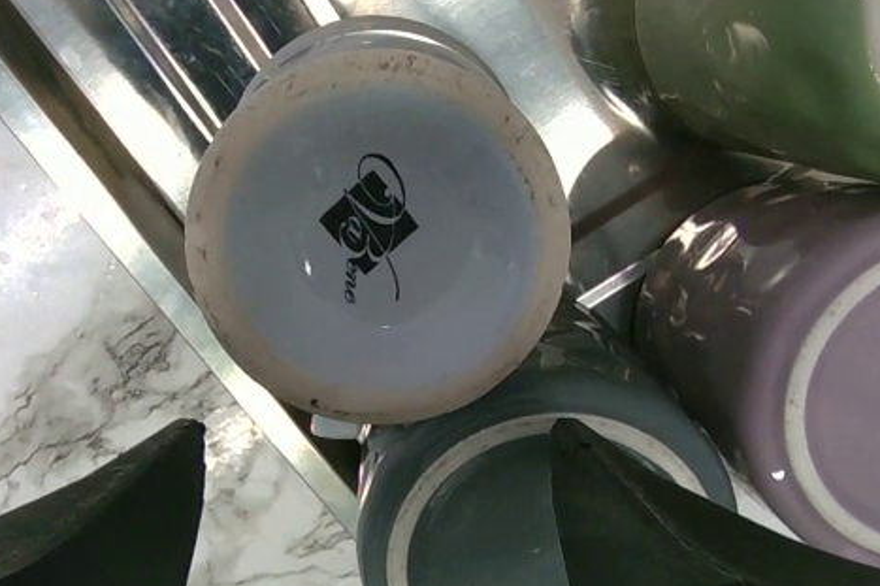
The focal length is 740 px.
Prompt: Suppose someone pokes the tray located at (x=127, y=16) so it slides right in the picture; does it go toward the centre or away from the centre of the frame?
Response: toward the centre

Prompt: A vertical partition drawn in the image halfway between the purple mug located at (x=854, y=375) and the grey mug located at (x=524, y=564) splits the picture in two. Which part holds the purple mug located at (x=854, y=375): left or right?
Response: right

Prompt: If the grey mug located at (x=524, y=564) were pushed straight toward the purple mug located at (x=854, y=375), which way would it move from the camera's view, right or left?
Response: right

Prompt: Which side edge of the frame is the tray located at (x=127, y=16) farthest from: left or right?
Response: right

